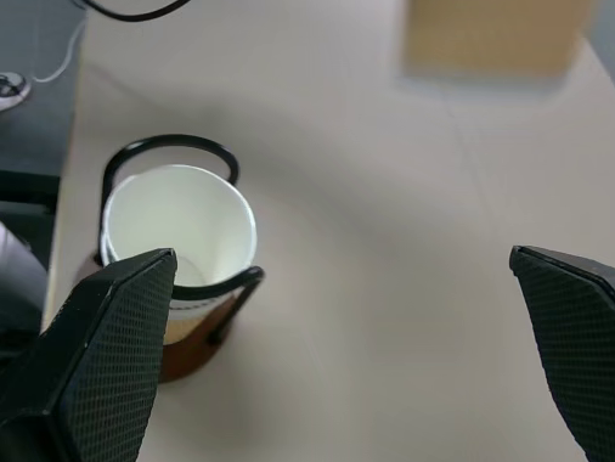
<question>Find the depth of the spot at pixel (66, 338). Report lengths in m. No need to be exact. Just the number.</question>
<answer>0.06</answer>
<question>What's the range from the camera to the spot at pixel (165, 308)? Report lengths in m. No need to be exact. Just the number.</question>
<answer>0.10</answer>
<question>Along the viewing direction, how far away is the spot at pixel (131, 91)? Report lengths in m. No need to be exact. Just the number.</question>
<answer>0.39</answer>
